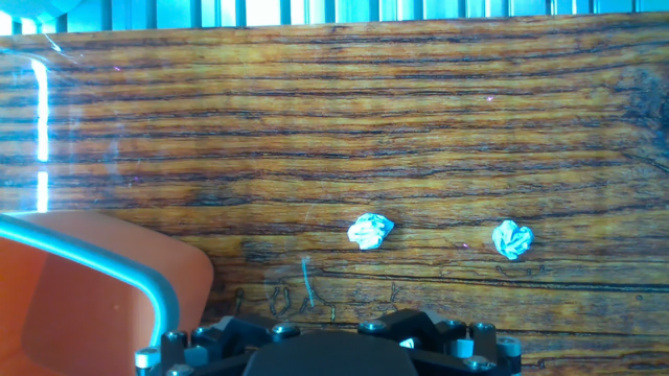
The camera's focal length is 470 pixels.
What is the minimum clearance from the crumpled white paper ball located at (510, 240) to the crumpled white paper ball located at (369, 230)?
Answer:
0.089 meters
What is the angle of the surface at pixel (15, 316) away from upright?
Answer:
4°
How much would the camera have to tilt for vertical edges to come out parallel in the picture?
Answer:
89°
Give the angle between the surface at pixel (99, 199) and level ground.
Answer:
0°
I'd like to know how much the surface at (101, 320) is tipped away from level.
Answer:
0°
